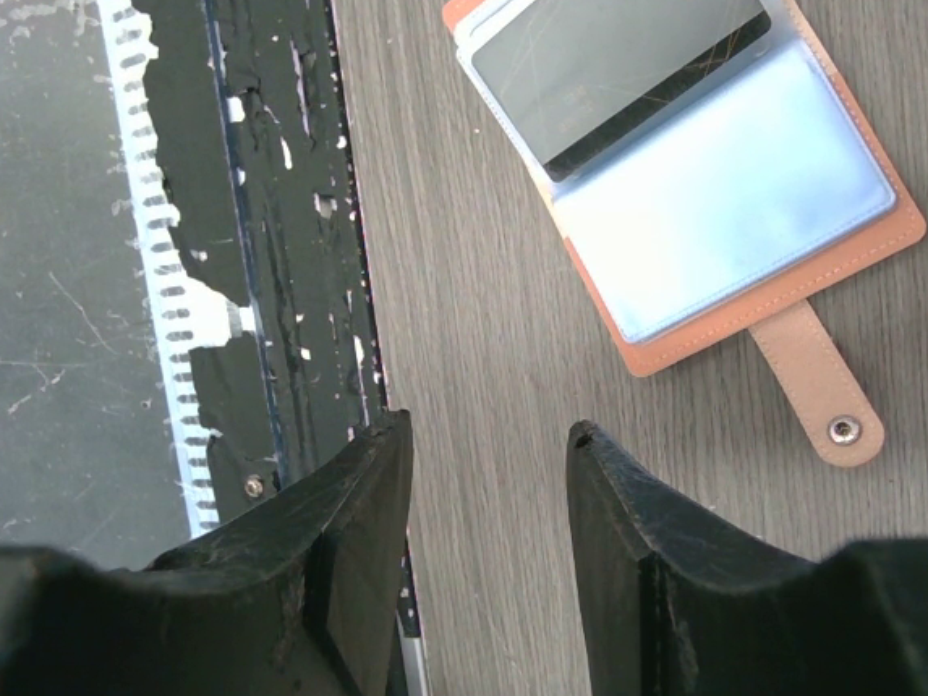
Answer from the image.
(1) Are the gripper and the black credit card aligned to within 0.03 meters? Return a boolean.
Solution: false
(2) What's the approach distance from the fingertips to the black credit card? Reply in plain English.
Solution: 0.143 meters more.
